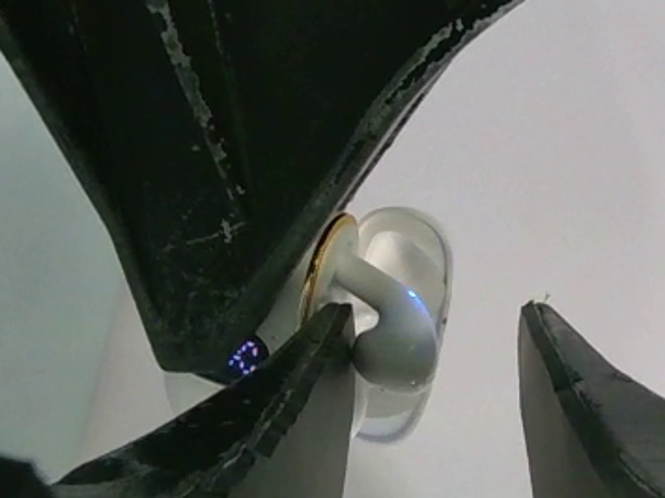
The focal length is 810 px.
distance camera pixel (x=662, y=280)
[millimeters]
I'd say 623 mm.
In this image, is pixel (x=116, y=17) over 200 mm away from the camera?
No
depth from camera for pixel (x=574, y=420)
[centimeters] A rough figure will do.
9 cm from the camera.
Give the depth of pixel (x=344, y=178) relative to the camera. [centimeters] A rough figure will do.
The depth is 12 cm.
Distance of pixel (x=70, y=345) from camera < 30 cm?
No
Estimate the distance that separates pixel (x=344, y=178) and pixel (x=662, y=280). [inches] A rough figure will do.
Straight line: 23 in.
